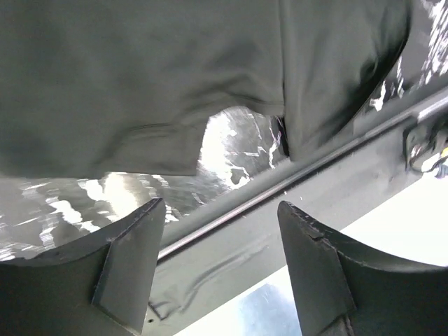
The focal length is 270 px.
Query: distance camera the black cloth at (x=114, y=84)
Report lengths in millimetres. Answer in JSON.
Result: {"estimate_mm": 238}
Query: Test item: indicate whether the black cloth is located left or right of the gripper. Answer in JSON.
Result: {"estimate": "left"}
